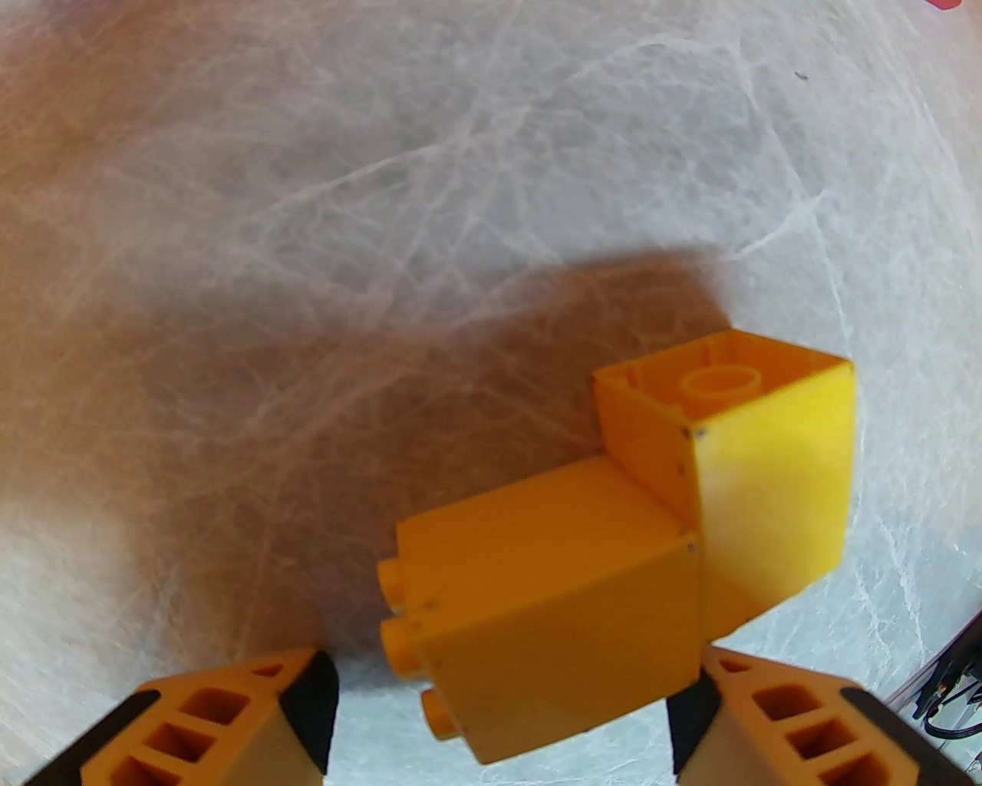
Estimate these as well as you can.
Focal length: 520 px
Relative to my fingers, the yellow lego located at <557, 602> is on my right.
